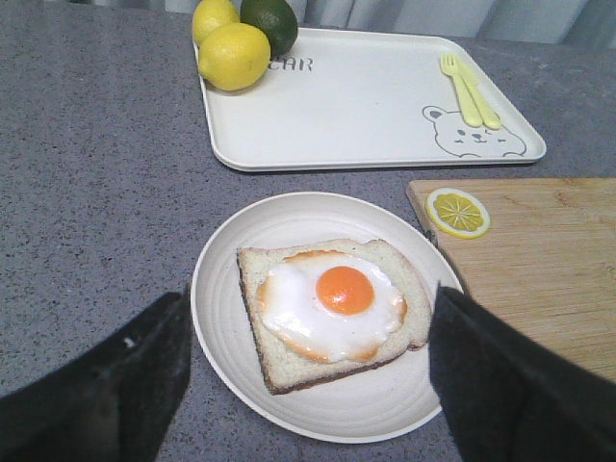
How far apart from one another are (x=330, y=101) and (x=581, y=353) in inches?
13.66

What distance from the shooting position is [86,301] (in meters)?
0.321

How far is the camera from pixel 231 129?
47.2cm

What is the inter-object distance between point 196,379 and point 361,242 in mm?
167

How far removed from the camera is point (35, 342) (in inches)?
11.66

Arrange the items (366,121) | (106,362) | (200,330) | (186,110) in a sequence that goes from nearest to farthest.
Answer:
(106,362) → (200,330) → (186,110) → (366,121)

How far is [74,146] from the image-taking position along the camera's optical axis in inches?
16.44

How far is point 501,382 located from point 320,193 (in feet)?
1.055

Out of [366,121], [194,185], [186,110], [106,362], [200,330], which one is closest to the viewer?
[106,362]

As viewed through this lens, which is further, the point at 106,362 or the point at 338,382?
the point at 338,382

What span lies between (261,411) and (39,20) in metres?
0.509

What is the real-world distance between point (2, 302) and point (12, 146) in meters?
0.157

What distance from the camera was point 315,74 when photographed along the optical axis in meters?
0.574

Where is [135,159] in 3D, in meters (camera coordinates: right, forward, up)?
(-0.154, 0.420, 0.045)

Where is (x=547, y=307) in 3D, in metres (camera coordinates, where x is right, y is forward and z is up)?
(0.189, 0.378, -0.078)

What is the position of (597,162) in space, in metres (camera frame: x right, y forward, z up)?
(0.343, 0.566, 0.056)

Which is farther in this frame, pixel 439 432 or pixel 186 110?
pixel 186 110

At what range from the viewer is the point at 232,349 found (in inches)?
12.28

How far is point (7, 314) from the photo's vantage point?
30.5 centimetres

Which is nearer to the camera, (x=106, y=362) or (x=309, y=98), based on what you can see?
(x=106, y=362)

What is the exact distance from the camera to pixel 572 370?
0.076m

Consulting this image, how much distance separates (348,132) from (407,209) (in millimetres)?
115

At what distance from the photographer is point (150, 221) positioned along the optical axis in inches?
14.84
